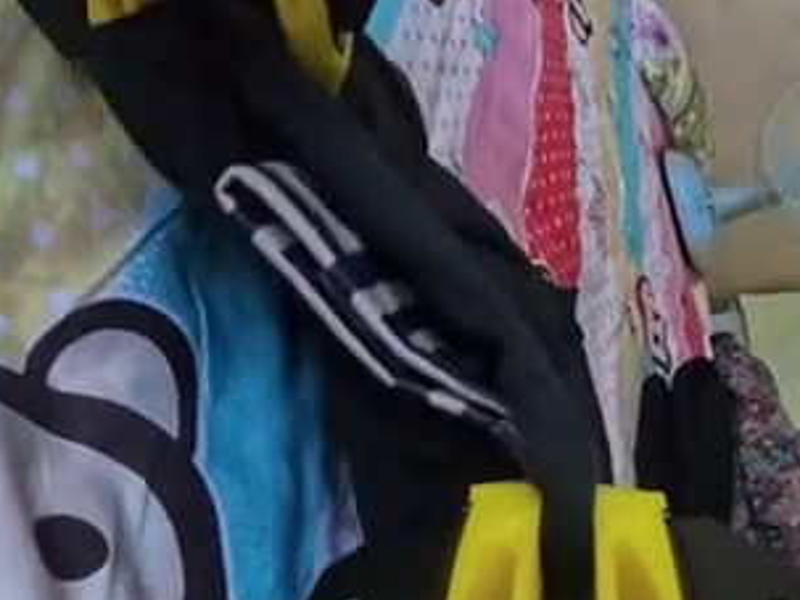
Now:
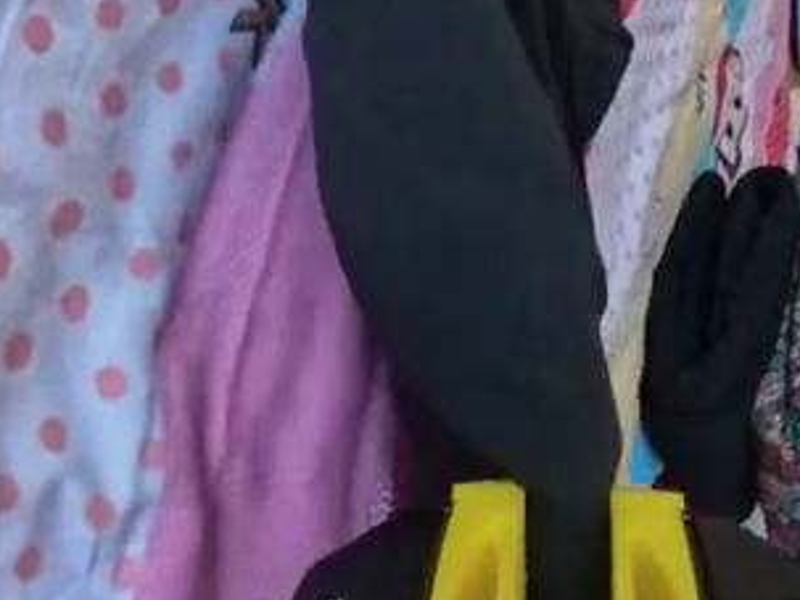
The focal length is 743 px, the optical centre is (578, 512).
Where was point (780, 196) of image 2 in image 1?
[707, 377]
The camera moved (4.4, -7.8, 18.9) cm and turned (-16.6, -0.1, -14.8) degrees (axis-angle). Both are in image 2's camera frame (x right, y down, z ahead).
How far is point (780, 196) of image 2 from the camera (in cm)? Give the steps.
Same point in image 1: (707, 377)
Lens distortion: too large to triangulate
Estimated depth ≈ 59.7 cm
